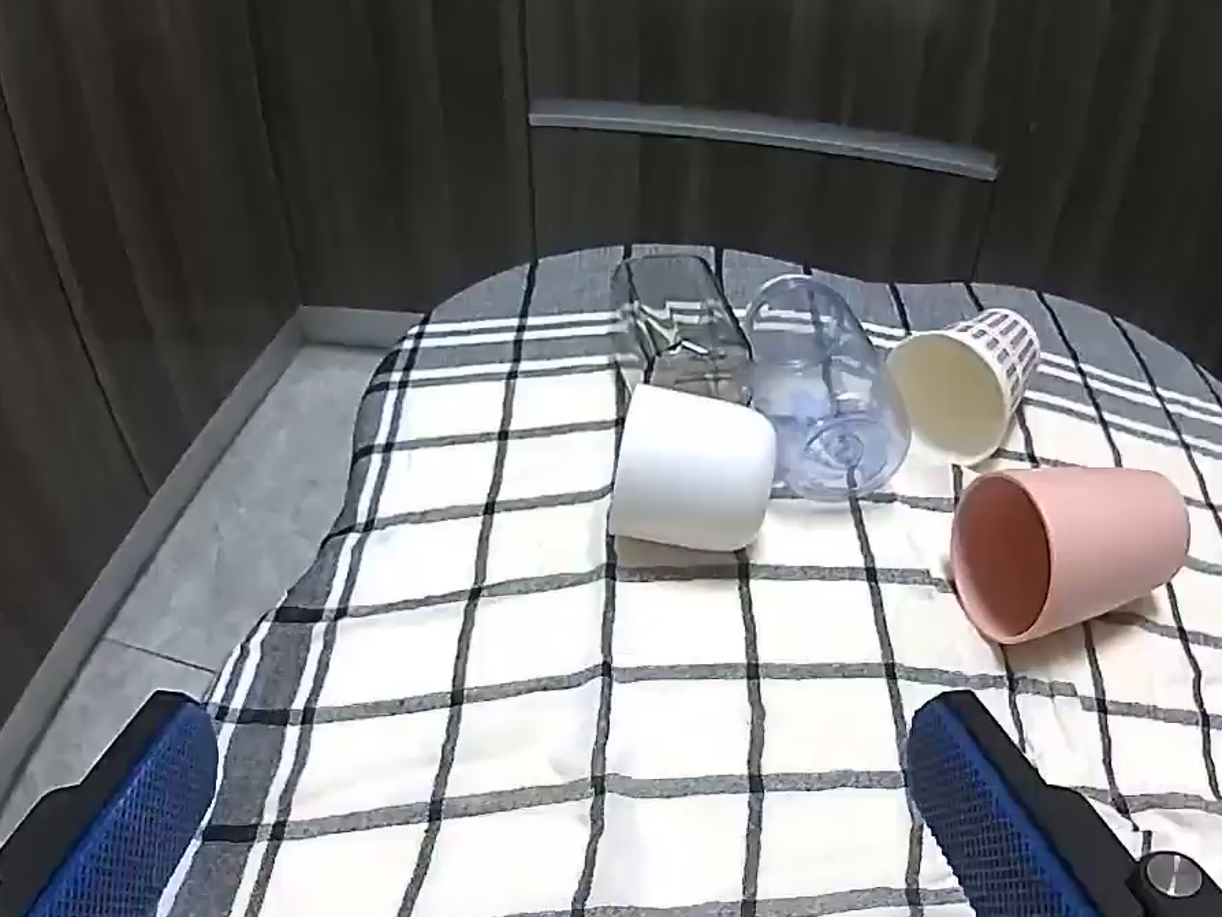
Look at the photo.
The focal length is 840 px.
To stop the white cup @ x=696, y=461 from being pushed sideways into the pink cup @ x=1031, y=571, which side of the white cup @ x=696, y=461 should a stopper go on, left or right, as the camera sees it?
Answer:
Right
If the white cup @ x=696, y=461 had been mistakenly moved to exactly where the pink cup @ x=1031, y=571 is, which way would it need to go back in the image, left or right?
Answer:
Left
